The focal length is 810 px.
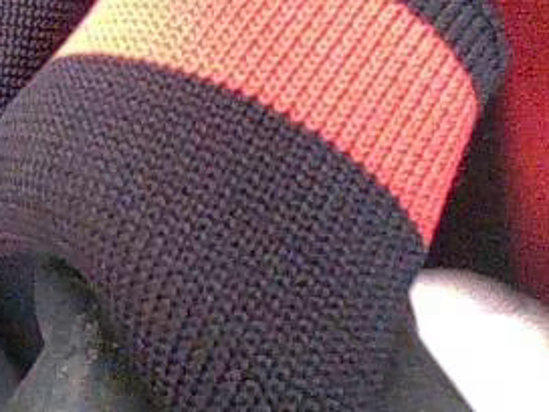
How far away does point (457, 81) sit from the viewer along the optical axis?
6.8 cm

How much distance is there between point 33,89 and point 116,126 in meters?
0.014

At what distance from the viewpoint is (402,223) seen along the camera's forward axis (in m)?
0.063

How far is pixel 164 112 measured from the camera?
6.2 centimetres

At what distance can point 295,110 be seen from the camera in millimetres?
62

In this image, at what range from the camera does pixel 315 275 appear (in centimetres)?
5.9

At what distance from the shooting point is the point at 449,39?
67mm

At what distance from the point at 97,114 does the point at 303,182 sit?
1.7cm

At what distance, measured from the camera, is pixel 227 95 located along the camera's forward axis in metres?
0.062

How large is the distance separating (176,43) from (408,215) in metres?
0.022

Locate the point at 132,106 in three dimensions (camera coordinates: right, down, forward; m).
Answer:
(-0.011, -0.008, 0.062)

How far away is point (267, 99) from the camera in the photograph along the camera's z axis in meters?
0.062

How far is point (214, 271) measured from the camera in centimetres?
5.8

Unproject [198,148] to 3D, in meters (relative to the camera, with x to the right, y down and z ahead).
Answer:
(-0.006, -0.004, 0.060)

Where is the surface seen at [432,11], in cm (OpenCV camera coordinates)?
(1.2, -1.5, 6.7)

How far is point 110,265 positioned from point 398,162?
23mm
